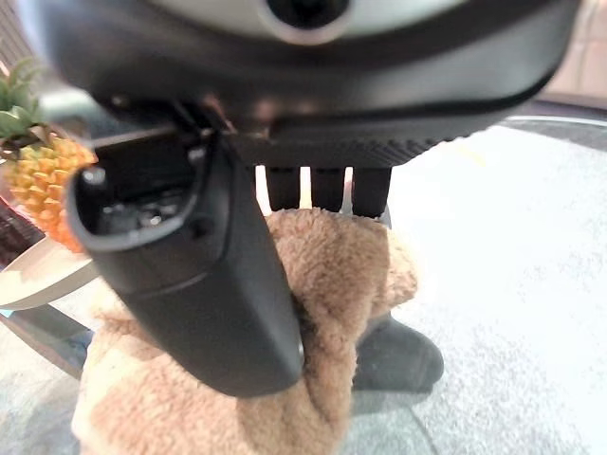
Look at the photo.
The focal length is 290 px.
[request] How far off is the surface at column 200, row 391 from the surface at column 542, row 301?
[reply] 0.559m
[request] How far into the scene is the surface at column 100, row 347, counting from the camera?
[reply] 0.112m
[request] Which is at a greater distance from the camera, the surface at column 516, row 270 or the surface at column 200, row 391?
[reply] The surface at column 516, row 270
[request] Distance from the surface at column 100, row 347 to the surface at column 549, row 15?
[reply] 0.156m
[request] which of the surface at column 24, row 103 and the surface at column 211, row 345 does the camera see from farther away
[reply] The surface at column 24, row 103
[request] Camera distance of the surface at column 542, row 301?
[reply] 0.462m
